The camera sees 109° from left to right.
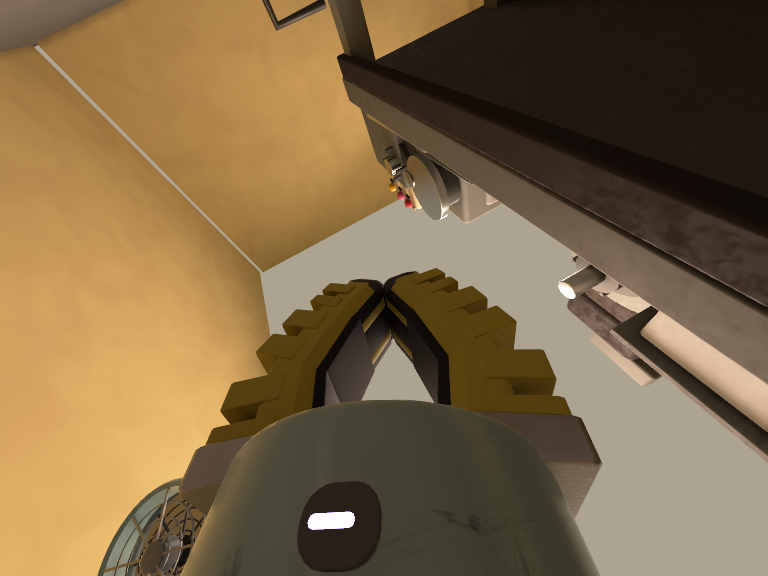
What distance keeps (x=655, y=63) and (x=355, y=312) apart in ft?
3.931

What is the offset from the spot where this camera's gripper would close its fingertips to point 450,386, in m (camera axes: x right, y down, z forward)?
(0.014, 0.011, -0.050)

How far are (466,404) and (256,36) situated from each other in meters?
3.479

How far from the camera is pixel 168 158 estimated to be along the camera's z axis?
2763 millimetres

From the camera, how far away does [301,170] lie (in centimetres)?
334.3

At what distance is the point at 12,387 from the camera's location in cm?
101.3

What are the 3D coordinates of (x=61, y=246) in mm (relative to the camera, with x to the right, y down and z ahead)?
(-1714, -221, 1462)

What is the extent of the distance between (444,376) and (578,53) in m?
1.349

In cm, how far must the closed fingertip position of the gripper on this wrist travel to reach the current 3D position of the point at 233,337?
283.6

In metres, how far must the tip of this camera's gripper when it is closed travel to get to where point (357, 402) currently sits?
0.073

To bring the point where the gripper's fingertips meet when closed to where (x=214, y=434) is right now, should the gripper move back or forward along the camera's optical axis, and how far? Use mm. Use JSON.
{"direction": "back", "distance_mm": 54}

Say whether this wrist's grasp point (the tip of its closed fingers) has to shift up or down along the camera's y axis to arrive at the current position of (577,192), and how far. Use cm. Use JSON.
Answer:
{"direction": "up", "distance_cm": 19.8}

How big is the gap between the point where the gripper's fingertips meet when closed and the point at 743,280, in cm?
54.0

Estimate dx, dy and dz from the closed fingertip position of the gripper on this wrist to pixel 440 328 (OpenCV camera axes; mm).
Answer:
(15, -1, -35)

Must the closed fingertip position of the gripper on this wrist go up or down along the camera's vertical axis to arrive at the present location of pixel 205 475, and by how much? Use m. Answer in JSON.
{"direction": "down", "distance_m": 0.024}

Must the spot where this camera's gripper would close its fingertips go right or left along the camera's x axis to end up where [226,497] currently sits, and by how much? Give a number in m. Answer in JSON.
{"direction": "left", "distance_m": 0.026}

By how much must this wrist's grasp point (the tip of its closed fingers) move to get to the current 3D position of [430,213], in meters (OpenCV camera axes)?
(0.245, -0.409, 1.345)

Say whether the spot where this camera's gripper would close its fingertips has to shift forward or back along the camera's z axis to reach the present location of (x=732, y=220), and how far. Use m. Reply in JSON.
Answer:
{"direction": "forward", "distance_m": 0.231}

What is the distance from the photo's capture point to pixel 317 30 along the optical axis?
2575 millimetres

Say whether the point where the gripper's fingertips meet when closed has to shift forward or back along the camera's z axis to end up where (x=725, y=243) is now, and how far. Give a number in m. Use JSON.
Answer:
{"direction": "forward", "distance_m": 0.248}
